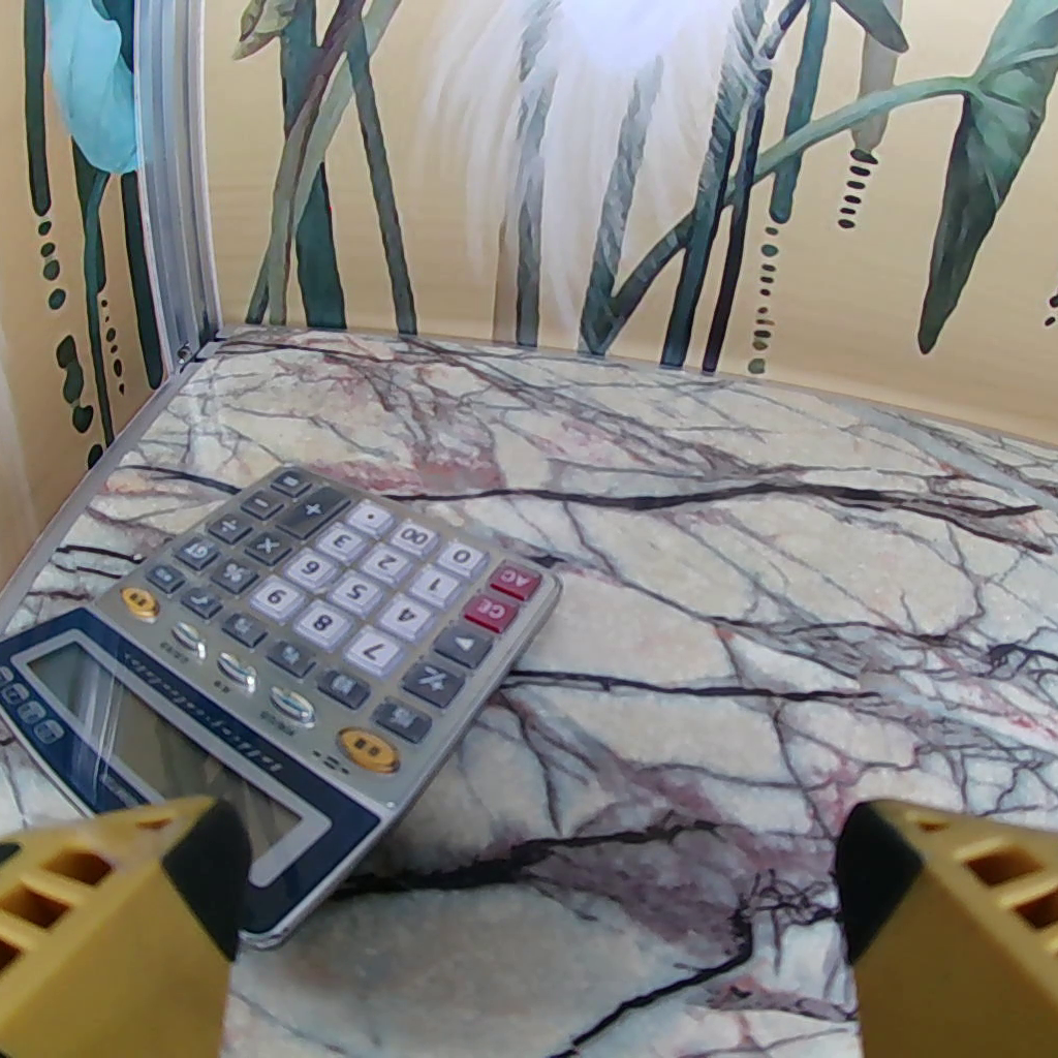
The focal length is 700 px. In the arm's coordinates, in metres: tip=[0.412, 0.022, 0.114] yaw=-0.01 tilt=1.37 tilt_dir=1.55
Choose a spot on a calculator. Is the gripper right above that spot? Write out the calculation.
Calculator: pixel (294, 620)
Where the gripper would land: (492, 969)
Error right in the image ≈ -0.068 m
Error up in the image ≈ 0.106 m
Image right, in the arm's axes = (cos(yaw), sin(yaw)) = (cos(-0.01), sin(-0.01)) = (1.000, -0.010)
Image up, in the arm's axes = (-sin(yaw), cos(yaw)) = (0.010, 1.000)
Move = error right × image right + error up × image up = -0.068 × (1.000, -0.010) + 0.106 × (0.010, 1.000) = (-0.067, 0.107) m
New position = tip + move = (0.412, 0.022) + (-0.067, 0.107) = (0.345, 0.129) m
Distance to move = √((-0.067)² + 0.107²) = 0.126 m
Lined up (within 0.02 m)? 0.126 ≥ 0.02, so no
